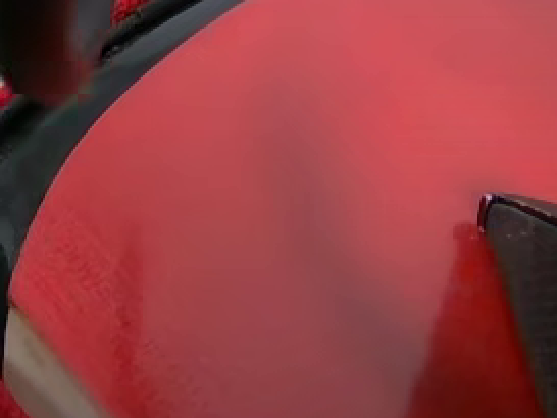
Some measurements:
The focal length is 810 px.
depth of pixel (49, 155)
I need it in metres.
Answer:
approximately 0.101 metres
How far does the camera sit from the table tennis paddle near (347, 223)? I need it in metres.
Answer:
approximately 0.105 metres
